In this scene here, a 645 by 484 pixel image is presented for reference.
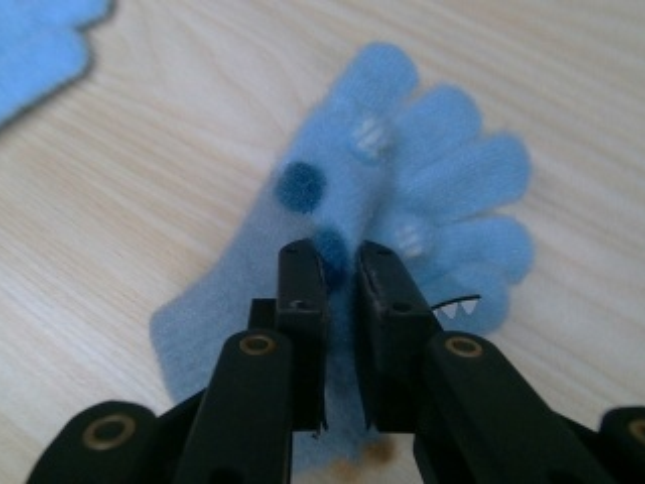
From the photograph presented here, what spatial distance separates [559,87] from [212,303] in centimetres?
14.7

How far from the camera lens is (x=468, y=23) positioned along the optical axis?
6.68 inches

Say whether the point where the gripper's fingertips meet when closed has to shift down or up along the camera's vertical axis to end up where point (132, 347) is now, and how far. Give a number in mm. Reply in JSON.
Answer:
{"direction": "down", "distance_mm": 29}

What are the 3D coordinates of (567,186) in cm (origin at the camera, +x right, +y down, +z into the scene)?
(8.4, -1.9, 15.7)

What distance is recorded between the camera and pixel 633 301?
150 mm

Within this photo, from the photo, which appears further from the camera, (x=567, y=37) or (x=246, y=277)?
(x=567, y=37)

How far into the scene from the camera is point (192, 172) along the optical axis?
0.513 feet

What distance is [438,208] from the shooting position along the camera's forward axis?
106mm

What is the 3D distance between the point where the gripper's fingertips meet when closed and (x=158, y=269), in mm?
68

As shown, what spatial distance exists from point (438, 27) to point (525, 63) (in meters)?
0.035

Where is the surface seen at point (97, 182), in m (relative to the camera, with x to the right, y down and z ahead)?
(-0.083, -0.022, 0.155)

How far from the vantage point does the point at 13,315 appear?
0.145m

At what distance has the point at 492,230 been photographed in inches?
4.25

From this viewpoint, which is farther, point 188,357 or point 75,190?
point 75,190

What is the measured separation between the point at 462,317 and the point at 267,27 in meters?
0.130

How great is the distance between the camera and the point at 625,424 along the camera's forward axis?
2.22 inches

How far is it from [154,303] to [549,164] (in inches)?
5.73

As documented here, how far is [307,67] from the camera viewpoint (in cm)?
16.5

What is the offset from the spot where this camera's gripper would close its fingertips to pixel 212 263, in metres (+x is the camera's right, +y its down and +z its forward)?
(-0.038, 0.001, 0.037)

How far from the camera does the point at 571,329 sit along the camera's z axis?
14.8cm

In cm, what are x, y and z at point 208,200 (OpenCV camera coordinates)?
(-4.1, -1.5, 15.4)

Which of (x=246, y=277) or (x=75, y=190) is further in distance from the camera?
(x=75, y=190)

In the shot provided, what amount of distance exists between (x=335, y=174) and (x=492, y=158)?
0.043m

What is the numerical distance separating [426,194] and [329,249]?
0.101 ft

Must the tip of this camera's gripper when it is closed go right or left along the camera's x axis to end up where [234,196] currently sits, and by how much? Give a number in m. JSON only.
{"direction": "left", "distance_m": 0.032}
